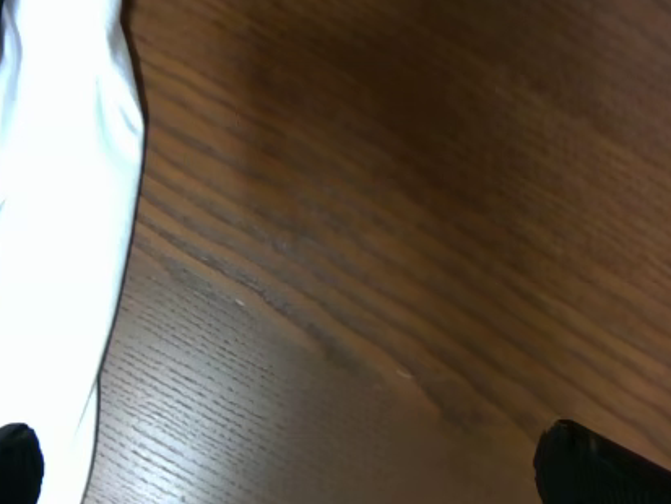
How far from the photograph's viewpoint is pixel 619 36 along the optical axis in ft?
0.768

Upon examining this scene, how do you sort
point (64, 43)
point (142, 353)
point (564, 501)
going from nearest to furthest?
point (564, 501)
point (64, 43)
point (142, 353)

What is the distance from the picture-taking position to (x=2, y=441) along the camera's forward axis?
0.259 feet

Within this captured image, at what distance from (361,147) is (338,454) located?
0.137 m

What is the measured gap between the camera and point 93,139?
0.675 ft

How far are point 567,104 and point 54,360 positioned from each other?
9.63 inches

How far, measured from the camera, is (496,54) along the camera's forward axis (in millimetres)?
229

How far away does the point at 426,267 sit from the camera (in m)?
0.234

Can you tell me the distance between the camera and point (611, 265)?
9.58 inches

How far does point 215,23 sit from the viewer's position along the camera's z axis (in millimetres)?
215

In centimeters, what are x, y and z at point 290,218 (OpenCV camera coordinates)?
(-2.0, -1.4, 22.6)

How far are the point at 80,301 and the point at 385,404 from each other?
140mm

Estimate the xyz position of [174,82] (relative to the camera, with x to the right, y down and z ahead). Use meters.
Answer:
(-0.067, -0.070, 0.215)

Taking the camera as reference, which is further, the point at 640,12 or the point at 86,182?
the point at 640,12

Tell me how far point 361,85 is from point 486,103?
0.054 metres

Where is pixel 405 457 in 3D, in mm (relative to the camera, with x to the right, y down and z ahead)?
(31, 94, 241)

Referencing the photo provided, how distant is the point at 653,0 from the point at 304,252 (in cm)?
18.1

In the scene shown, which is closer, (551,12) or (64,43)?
(64,43)

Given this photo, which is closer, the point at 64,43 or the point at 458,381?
the point at 64,43

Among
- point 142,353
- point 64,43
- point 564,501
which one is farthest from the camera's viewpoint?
point 142,353

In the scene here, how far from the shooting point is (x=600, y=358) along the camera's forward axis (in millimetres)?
247

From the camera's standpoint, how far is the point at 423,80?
0.227 metres

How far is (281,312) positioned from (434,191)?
0.084m
